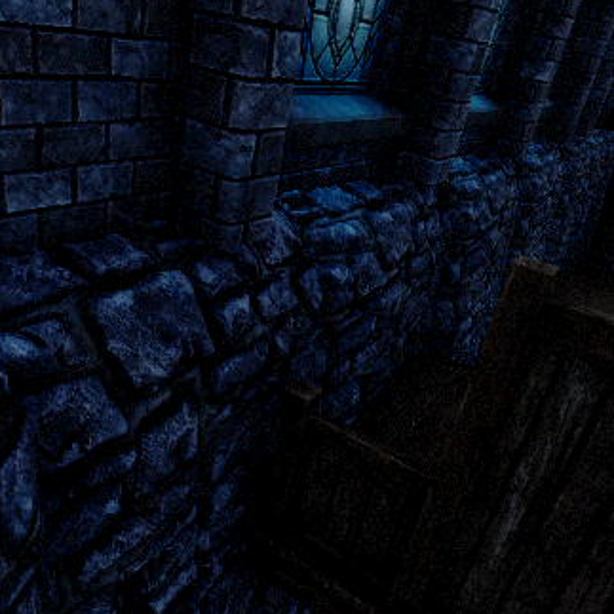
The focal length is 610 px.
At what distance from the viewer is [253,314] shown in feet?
11.8

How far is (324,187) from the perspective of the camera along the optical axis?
493 cm

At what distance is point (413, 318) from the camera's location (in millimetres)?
6192

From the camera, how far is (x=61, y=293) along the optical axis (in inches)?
104

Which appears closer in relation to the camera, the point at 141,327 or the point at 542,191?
the point at 141,327

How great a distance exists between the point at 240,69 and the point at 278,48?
0.25 meters

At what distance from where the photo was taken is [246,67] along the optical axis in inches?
117

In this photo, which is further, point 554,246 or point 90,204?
point 554,246

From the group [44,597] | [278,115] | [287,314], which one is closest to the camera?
[44,597]

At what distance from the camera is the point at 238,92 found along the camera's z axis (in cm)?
301

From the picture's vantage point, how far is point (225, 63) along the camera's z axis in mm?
3006

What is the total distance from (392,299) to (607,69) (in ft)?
29.9

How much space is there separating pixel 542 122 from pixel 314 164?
7255mm

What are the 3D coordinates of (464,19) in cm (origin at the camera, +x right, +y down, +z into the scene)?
(129, -235, 523)

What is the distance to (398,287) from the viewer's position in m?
5.37

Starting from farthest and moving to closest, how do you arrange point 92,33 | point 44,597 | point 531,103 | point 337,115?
point 531,103 > point 337,115 > point 92,33 > point 44,597

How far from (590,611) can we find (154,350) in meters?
2.41

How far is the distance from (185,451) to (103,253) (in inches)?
42.7

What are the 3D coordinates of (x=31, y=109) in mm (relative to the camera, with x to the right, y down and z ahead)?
(-1150, -814, 2540)

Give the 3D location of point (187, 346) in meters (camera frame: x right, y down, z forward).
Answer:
(-0.61, 0.21, 3.05)

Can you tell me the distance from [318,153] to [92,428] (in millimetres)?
2890

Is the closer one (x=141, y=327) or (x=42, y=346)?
(x=42, y=346)

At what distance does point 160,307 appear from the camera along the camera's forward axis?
2.95 metres
